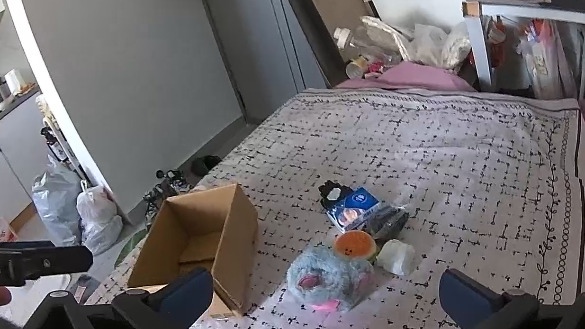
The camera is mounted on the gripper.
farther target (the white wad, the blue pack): the blue pack
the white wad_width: 5.1 centimeters
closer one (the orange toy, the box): the orange toy
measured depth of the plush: 40.0 centimeters
